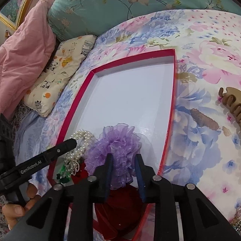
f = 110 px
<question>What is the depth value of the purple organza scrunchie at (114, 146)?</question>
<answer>12.5 centimetres</answer>
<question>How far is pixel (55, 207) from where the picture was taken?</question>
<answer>4.4 centimetres</answer>
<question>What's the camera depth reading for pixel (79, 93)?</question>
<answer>25.8 centimetres</answer>
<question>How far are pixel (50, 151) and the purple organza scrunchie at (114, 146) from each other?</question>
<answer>10.3 centimetres</answer>
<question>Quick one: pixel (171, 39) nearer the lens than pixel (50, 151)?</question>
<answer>No</answer>
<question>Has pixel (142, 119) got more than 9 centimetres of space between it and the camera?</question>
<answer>Yes</answer>
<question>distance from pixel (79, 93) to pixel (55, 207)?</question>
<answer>25.1 centimetres</answer>
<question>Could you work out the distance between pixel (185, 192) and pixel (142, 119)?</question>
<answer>11.5 centimetres</answer>
